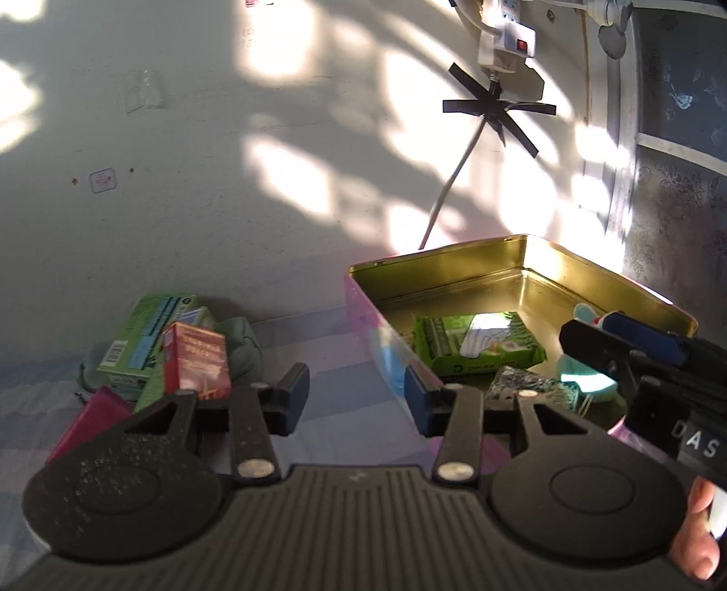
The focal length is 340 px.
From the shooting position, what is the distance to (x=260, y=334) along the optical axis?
39.3 centimetres

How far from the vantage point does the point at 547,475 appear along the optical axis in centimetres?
5.3

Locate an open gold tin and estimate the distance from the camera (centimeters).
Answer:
[522,272], 48.4 centimeters

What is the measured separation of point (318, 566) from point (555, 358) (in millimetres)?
356

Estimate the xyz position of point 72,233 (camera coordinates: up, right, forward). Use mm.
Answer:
(69, -333, 291)

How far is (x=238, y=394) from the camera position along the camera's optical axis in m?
0.093

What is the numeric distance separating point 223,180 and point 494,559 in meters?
0.379

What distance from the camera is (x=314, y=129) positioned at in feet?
1.127

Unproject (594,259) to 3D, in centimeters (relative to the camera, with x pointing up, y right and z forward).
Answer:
(6.7, 47.9, 55.6)

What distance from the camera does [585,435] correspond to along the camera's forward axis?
0.201ft

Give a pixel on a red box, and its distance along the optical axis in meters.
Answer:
[197,359], 0.250 meters

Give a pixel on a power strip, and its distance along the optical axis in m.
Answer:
(504,41), 0.288 m

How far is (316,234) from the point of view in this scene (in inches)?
15.85

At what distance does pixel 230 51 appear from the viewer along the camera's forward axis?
0.271 m

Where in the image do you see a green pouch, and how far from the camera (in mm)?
(240, 345), 313 mm

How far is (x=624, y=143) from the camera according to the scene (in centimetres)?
42.7

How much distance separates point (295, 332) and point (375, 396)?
0.468 feet

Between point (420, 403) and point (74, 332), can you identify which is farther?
point (74, 332)

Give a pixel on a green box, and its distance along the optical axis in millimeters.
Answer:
(146, 337), 299 millimeters

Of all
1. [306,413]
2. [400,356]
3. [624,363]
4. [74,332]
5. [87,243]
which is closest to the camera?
[624,363]

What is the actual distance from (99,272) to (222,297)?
0.544 feet

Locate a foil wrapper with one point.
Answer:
(522, 386)

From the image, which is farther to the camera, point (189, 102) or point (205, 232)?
point (205, 232)
